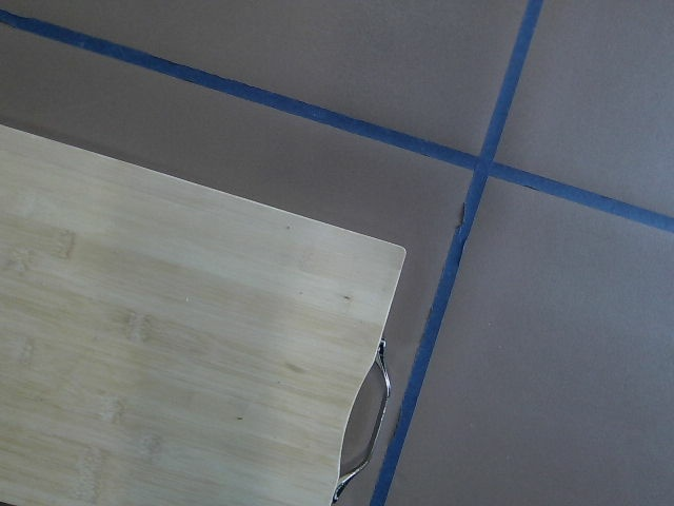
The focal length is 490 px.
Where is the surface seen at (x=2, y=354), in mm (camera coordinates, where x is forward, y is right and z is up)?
(325, -225, -69)

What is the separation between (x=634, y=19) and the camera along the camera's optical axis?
1.153 feet

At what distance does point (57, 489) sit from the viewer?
1.094 feet

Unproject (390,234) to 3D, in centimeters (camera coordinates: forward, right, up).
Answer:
(34.7, 3.7, 1.2)

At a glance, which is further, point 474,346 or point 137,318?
point 474,346

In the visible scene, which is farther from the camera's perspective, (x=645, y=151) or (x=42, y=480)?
(x=645, y=151)

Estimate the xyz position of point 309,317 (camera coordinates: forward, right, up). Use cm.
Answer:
(33.6, -2.0, -4.6)

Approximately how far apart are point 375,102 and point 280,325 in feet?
0.557

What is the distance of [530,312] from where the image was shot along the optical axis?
35.3 cm

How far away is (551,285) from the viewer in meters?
0.354

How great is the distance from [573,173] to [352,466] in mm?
264

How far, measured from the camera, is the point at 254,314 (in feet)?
1.095

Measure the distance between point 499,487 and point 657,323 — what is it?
0.168 meters

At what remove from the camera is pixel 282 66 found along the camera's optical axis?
1.123 feet

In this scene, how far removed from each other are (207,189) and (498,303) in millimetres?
221

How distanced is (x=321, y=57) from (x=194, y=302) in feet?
0.630

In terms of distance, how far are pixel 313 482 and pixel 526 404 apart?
163mm

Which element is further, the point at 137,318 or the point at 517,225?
the point at 517,225

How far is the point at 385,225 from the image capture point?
1.138 ft

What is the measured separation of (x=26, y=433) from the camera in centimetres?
33.0

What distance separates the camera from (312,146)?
1.128ft
